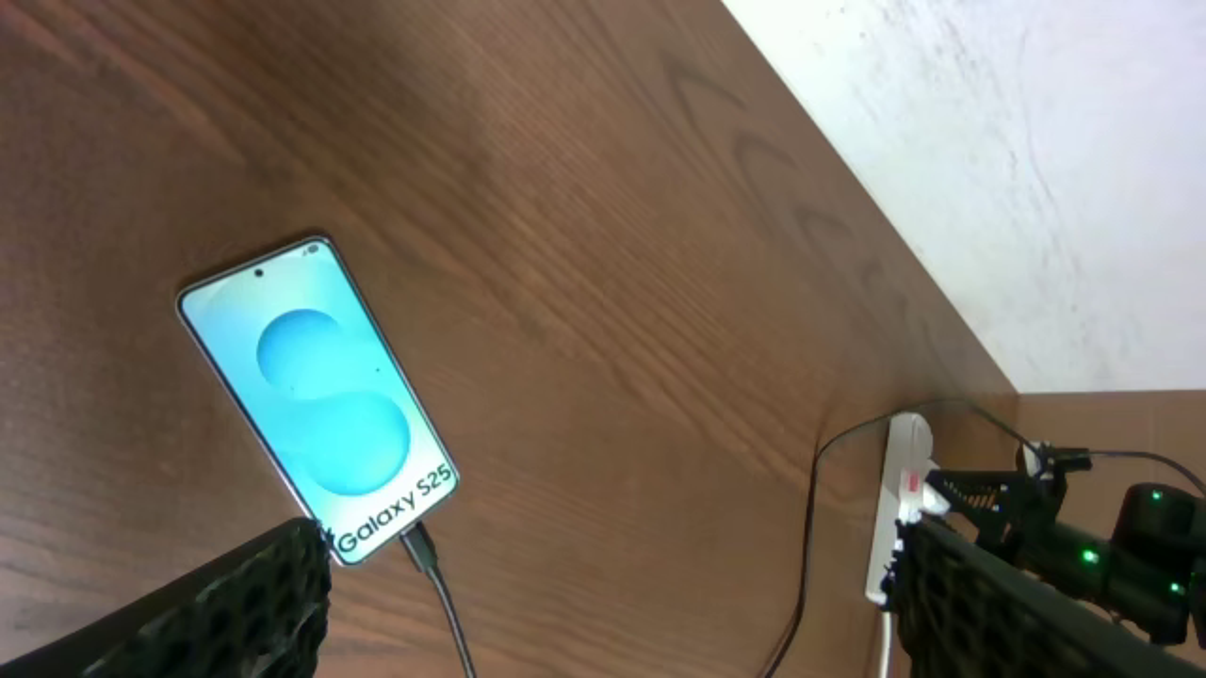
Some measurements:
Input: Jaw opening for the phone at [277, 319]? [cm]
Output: 6.8 centimetres
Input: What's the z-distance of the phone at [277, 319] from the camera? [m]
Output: 0.269 metres
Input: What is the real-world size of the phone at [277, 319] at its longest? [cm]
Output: 14.2 centimetres
